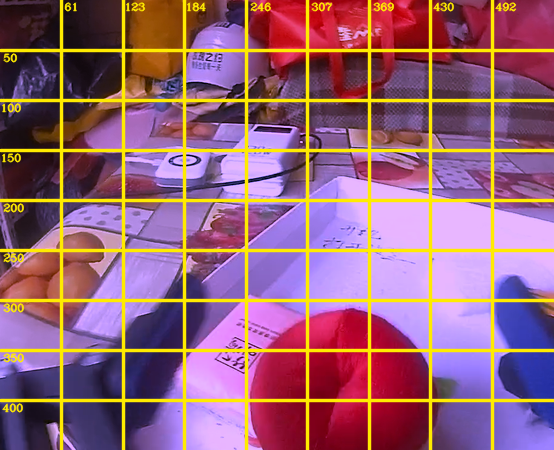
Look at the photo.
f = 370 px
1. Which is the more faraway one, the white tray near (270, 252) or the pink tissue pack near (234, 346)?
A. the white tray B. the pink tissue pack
A.
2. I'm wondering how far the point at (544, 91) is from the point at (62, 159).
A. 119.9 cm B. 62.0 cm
A.
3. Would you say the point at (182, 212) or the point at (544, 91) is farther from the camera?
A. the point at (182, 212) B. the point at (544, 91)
B.
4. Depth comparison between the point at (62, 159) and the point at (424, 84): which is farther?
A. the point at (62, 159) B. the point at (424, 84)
A.
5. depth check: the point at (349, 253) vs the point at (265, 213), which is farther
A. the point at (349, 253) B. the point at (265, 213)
B.
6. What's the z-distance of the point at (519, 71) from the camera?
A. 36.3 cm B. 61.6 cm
B.
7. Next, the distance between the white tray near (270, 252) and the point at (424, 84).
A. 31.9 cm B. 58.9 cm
B.
